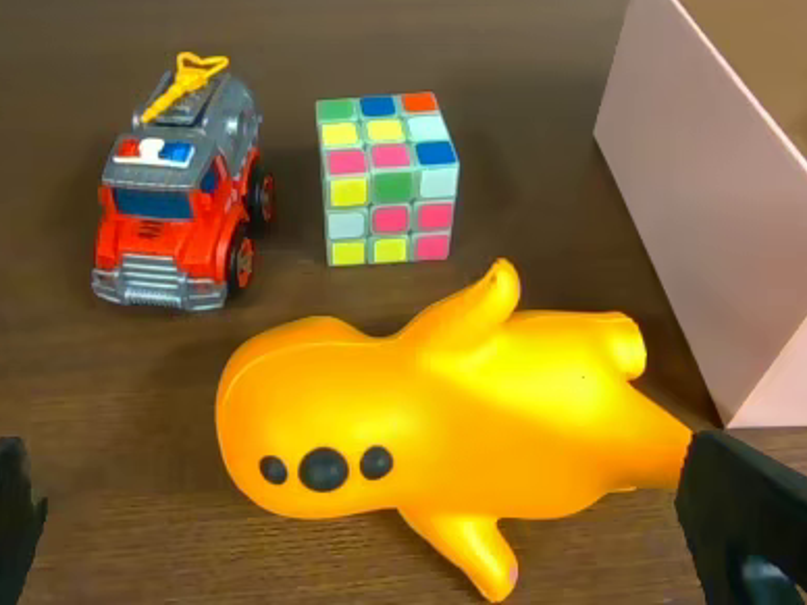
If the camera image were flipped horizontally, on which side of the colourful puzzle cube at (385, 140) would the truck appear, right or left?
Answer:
right
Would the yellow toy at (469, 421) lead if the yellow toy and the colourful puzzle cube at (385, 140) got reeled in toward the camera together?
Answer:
yes
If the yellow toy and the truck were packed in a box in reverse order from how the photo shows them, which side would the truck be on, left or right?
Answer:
right
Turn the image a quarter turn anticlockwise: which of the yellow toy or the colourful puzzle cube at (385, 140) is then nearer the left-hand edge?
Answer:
the colourful puzzle cube
